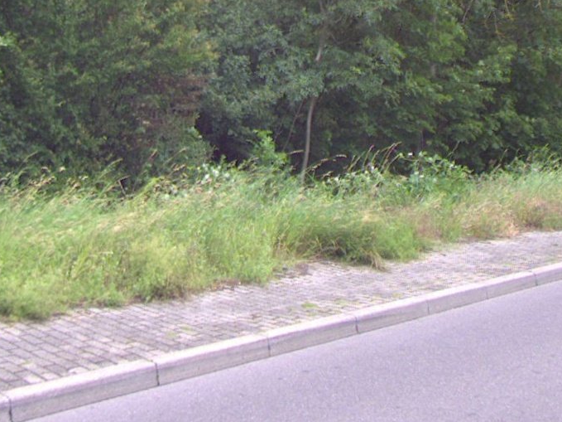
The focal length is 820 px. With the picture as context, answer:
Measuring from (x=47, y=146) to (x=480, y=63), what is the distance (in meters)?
11.6

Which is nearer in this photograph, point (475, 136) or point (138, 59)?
point (138, 59)

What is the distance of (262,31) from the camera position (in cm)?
1726

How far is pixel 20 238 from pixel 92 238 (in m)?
0.63

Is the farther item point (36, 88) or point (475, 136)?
point (475, 136)

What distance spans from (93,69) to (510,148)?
13.2 metres

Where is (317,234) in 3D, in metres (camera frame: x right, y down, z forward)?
(0.34, 0.22, 8.62)

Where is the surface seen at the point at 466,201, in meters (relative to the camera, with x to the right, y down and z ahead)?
(2.37, -0.15, 11.52)

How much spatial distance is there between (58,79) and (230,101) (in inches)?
194

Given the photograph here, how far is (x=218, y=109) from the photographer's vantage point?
1633 cm

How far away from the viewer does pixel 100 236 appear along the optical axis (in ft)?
21.6

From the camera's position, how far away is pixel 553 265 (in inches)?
353

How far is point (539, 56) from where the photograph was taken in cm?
2023

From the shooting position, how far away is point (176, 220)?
7.32m

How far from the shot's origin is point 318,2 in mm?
17587

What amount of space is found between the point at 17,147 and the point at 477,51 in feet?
43.7

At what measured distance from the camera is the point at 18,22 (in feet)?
37.5

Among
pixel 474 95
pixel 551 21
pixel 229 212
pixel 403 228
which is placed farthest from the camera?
pixel 551 21

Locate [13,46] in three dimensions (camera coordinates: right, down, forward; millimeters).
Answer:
(-4218, -2478, 12430)

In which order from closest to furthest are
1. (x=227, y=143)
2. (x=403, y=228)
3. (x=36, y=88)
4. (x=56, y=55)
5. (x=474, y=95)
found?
(x=403, y=228) < (x=36, y=88) < (x=56, y=55) < (x=227, y=143) < (x=474, y=95)

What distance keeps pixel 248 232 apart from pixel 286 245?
1.30 ft

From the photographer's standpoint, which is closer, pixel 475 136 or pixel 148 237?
pixel 148 237

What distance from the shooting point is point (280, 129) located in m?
18.1
